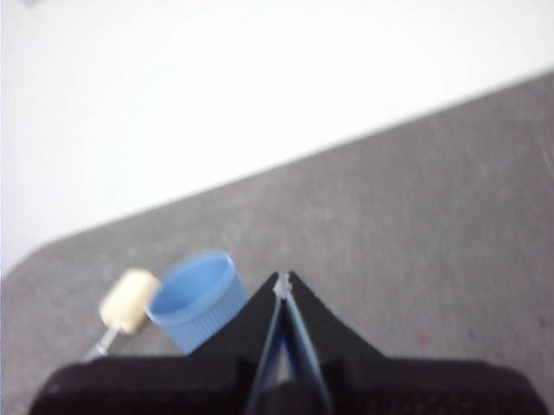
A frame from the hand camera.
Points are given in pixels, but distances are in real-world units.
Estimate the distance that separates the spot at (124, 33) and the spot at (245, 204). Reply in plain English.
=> approx 15.6 inches
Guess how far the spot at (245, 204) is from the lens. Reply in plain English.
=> Its depth is about 28.2 inches.
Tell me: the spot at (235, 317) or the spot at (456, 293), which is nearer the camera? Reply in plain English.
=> That would be the spot at (235, 317).
